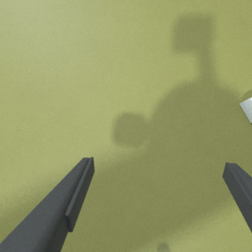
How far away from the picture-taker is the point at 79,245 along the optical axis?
0.565 ft

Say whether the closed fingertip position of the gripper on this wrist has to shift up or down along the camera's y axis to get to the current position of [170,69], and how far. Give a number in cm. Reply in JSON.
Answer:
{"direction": "up", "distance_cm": 7.6}

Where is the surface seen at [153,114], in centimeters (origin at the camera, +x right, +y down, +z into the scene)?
(2.6, -1.1, 18.4)

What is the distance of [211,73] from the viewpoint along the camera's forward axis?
18.7 cm

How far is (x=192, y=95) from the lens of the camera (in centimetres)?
18.5

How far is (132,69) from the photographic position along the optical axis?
191 mm

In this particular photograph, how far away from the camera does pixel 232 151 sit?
0.176 meters

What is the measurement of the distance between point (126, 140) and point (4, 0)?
0.182m

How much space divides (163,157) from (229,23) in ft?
0.492

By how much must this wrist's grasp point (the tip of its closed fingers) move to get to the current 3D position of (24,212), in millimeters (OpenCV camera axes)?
(-104, 51, 69)

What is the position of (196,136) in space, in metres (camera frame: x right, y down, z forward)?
(0.065, 0.009, 0.179)

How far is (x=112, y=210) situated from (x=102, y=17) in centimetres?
18.3

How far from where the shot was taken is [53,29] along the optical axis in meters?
0.200

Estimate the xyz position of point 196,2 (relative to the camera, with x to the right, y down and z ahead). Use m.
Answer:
(0.072, -0.126, 0.197)

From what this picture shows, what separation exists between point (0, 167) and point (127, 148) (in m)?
0.112

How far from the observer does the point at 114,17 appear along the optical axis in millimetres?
199

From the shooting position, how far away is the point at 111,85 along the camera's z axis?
190mm

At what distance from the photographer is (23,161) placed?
184 millimetres

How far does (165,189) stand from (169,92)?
8.9 centimetres

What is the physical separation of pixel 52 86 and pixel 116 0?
0.107m
